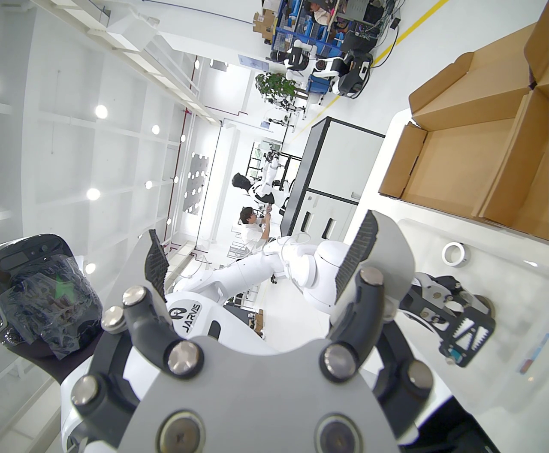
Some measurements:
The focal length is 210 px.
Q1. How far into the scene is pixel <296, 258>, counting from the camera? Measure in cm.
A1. About 36.3 centimeters.

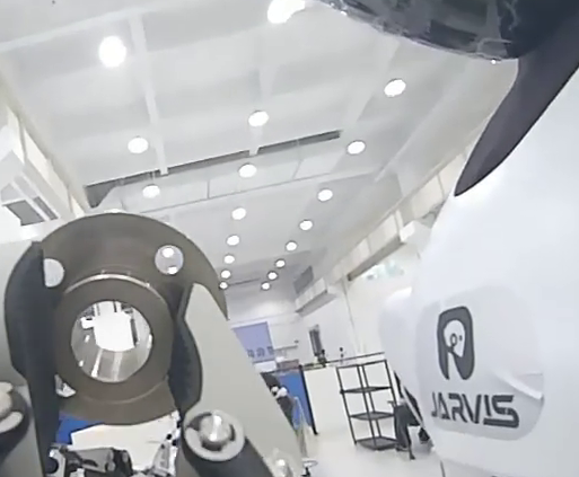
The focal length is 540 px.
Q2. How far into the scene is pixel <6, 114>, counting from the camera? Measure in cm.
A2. About 475.8 centimeters.

